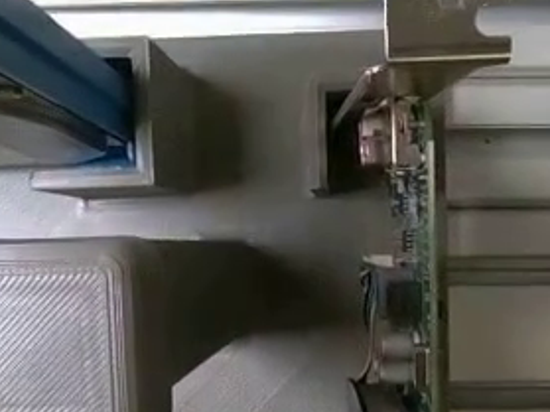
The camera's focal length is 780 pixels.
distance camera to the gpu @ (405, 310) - 0.167 metres
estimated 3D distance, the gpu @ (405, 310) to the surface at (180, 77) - 0.103 metres
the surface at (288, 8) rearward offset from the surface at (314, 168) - 0.047 metres
